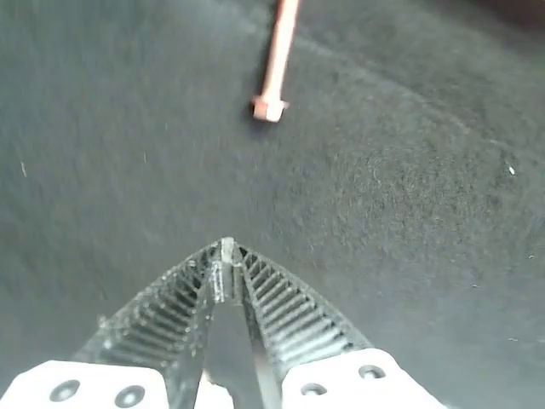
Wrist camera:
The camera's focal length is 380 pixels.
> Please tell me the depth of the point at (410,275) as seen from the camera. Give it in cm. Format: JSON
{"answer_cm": 24.3}
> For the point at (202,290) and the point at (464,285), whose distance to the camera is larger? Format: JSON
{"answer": "point at (464,285)"}
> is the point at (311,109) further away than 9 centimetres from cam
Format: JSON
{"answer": true}
